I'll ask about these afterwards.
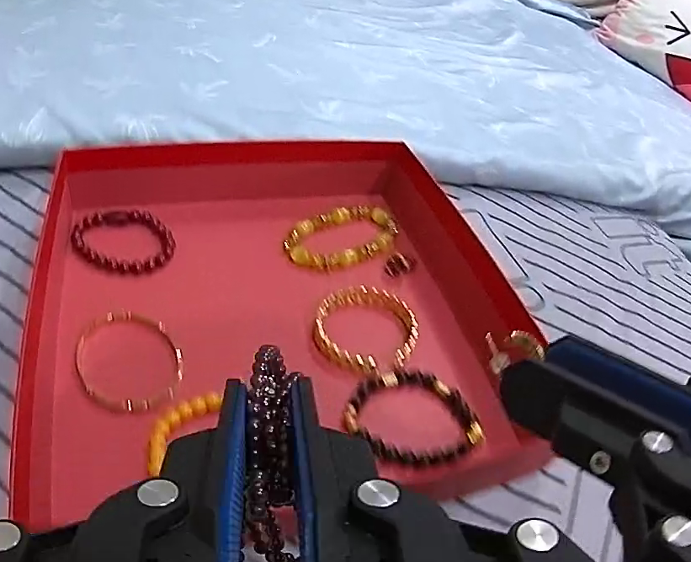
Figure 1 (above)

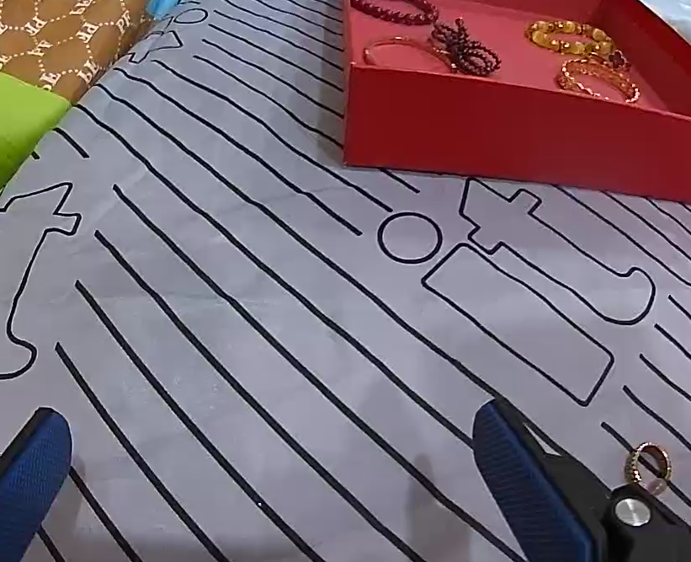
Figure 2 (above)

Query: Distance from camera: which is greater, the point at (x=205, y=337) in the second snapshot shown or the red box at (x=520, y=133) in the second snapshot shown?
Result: Between the point at (x=205, y=337) in the second snapshot shown and the red box at (x=520, y=133) in the second snapshot shown, the one lying at greater depth is the red box at (x=520, y=133) in the second snapshot shown.
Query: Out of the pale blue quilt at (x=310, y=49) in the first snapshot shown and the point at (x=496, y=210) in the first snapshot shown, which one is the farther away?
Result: In terms of distance to the camera, between the pale blue quilt at (x=310, y=49) in the first snapshot shown and the point at (x=496, y=210) in the first snapshot shown the larger belongs to the pale blue quilt at (x=310, y=49) in the first snapshot shown.
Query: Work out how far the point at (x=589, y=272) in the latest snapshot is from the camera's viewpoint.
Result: Looking through the camera, the point at (x=589, y=272) in the latest snapshot is about 0.197 m away.
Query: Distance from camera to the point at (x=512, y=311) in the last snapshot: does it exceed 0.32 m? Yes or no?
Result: no
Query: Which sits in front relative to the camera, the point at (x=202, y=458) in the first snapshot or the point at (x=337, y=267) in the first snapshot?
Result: Of the point at (x=202, y=458) in the first snapshot and the point at (x=337, y=267) in the first snapshot, nearest the camera position is the point at (x=202, y=458) in the first snapshot.
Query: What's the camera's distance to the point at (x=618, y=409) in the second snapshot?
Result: In camera coordinates, the point at (x=618, y=409) in the second snapshot has a depth of 0.160 m.
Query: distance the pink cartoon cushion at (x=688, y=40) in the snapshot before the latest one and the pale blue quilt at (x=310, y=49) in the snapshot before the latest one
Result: The straight-line distance between the pink cartoon cushion at (x=688, y=40) in the snapshot before the latest one and the pale blue quilt at (x=310, y=49) in the snapshot before the latest one is 0.878 m.
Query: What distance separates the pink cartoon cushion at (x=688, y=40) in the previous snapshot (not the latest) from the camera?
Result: The range from the camera to the pink cartoon cushion at (x=688, y=40) in the previous snapshot (not the latest) is 0.829 m.
